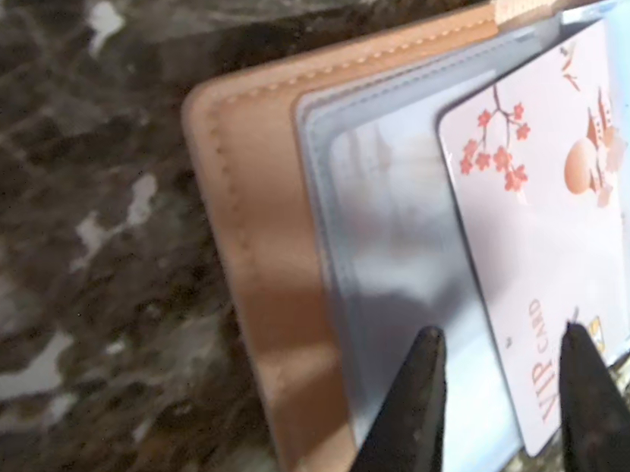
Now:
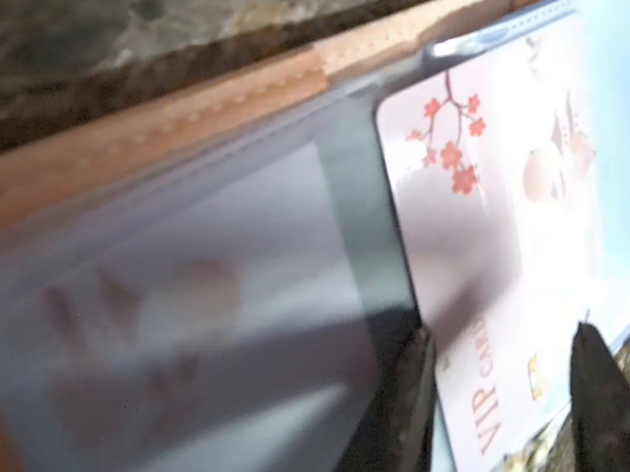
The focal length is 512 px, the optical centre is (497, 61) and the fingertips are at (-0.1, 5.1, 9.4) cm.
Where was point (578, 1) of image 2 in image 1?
out of view
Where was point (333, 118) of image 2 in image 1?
[507, 53]
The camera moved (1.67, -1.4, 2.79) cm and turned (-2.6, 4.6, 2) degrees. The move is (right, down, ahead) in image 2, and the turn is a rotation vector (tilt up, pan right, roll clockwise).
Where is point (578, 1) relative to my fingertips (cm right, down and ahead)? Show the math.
In image 1: out of view, so can't triangulate
Estimated depth ≈ 11.5 cm
Right of the camera = (x − centre x) × depth ÷ focal length = (578 − 497) × 11.5 ÷ 512 = 1.8 cm
Down from the camera = (y − centre y) × depth ÷ focal length = (1 − 61) × 11.5 ÷ 512 = -1.3 cm
Offset = (right, down, depth) − fingertips = (1.8, -1.3, 11.5) − (-0.1, 5.1, 9.4) = (1.9, -6.4, 2.1) cm
Would closing now pinch that exact spot? no
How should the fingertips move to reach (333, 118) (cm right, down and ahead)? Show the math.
In image 1: (507, 53)
Lens distortion: small
Corrected for the turn = (507, 53) rotated by (2.6, -4.6, -2) degrees = (465, 30)
Parallax in x = 465 − 333 = 132 px
Pixels from centre = 465 − 497 = -32 px
Depth = (focal length × move right − pixels from centre × move ahead) ÷ parallax = (512 × 1.67 − (-32) × 2.79) ÷ 132 = (855.04 − (-89.28)) ÷ 132 = 944.32 ÷ 132 = 7.2 cm
Right of the camera = (x − centre x) × depth ÷ focal length = (333 − 497) × 7.2 ÷ 512 = -2.3 cm
Down from the camera = (y − centre y) × depth ÷ focal length = (118 − 61) × 7.2 ÷ 512 = 0.8 cm
Offset = (right, down, depth) − fingertips = (-2.3, 0.8, 7.2) − (-0.1, 5.1, 9.4) = (-2.2, -4.3, -2.2) cm
Would closing now pinch that exact spot? no
